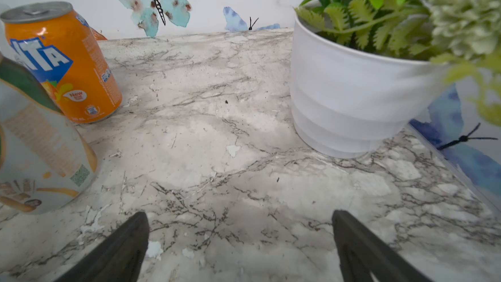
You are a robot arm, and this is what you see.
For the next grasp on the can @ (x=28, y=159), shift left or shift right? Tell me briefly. For alignment with the can @ (x=28, y=159), the direction of travel is left.
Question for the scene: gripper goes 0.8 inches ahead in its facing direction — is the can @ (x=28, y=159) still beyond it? yes
